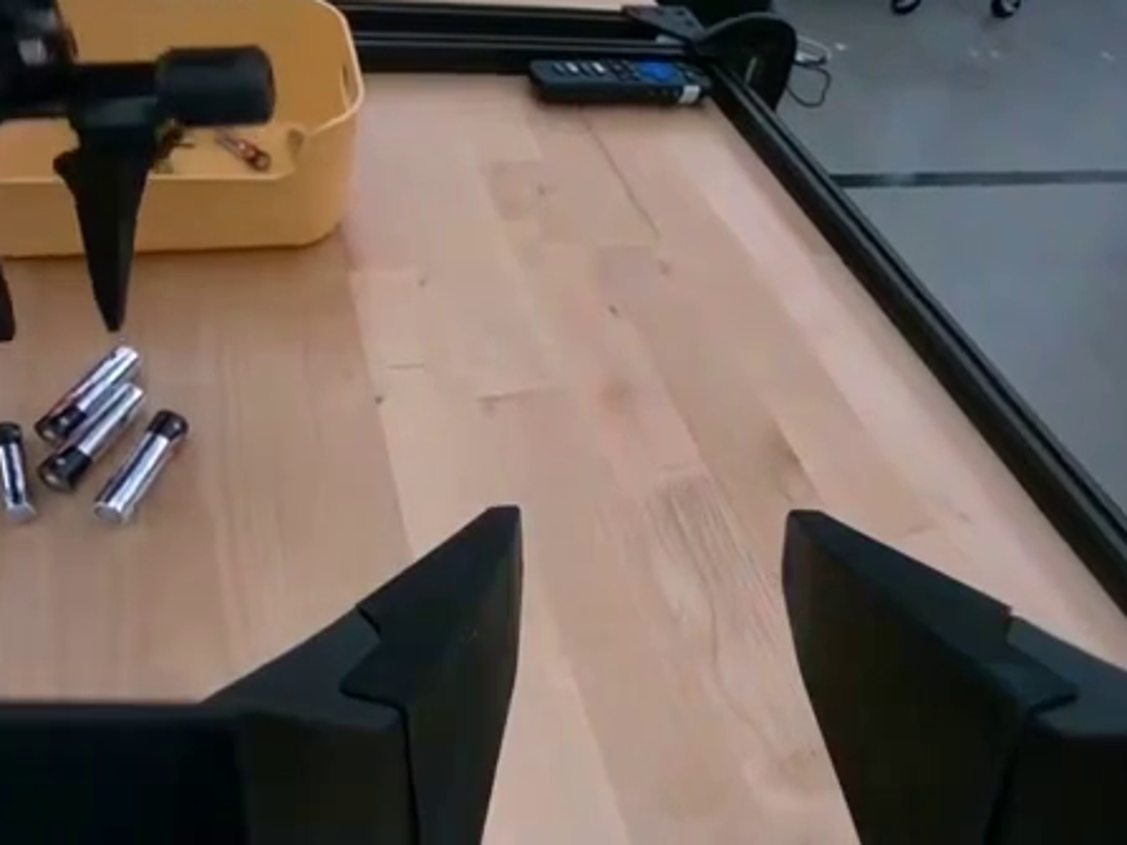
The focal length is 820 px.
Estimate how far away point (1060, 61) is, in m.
3.323
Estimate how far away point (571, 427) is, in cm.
37.7
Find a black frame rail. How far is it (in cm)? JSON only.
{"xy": [412, 36], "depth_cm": 57.5}
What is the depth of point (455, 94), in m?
0.565
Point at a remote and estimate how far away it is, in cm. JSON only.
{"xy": [568, 79], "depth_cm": 56.8}
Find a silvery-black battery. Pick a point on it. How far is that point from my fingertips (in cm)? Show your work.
Where the fingertips would meet: at (659, 535), depth ~ 10.9 cm
Silvery-black battery: at (132, 480), depth ~ 30.7 cm
Ahead = object depth - fingertip depth = 30.7 - 10.9 = 19.8 cm
Right of the fingertips ~ -18.1 cm
Down from the fingertips ~ 1.3 cm
Total distance = sqrt(ahead**2 + right**2 + down**2) = sqrt(19.8**2 + (-18.1)**2 + 1.3**2) = 26.9 cm
